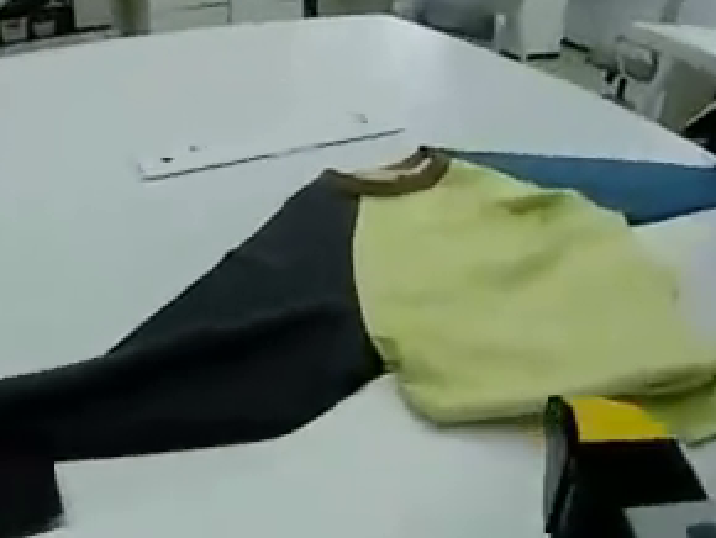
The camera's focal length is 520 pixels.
Operator: Along the viewing direction, how far away is the spot at pixel (x=420, y=18)?
Robot: ~273.0 cm
Operator: Which has the lower depth value, the dark sleeve at (x=164, y=383) or the spot at pixel (x=648, y=178)?
Robot: The dark sleeve at (x=164, y=383)
Operator: Depth to the spot at pixel (x=596, y=425), please.
Robot: ~9.9 cm
Operator: From the camera, how far is the pale strip at (x=262, y=146)?
Robot: ~51.3 cm
